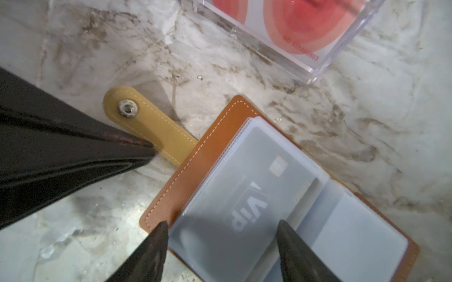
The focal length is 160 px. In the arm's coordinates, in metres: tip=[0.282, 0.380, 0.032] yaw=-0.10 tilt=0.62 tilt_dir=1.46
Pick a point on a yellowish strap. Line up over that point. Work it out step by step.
Yellowish strap: at (151, 125)
Going straight down, the gripper lands at: (220, 227)
Offset right in the picture ≈ -0.045 m
Offset up in the picture ≈ 0.059 m
Picture right, in the arm's axes = (cos(yaw), sin(yaw)) = (cos(-0.10), sin(-0.10)) = (0.995, -0.100)
Picture up, in the arm's axes = (-sin(yaw), cos(yaw)) = (0.100, 0.995)
Move = offset right · picture right + offset up · picture up = -0.045 · (0.995, -0.100) + 0.059 · (0.100, 0.995) = (-0.039, 0.063) m
Target = tip + move = (0.282, 0.380) + (-0.039, 0.063) = (0.243, 0.443) m
Distance to move = √((-0.039)² + 0.063²) = 0.074 m
Lined up before moving (within 0.02 m)? 0.074 ≥ 0.02, so no
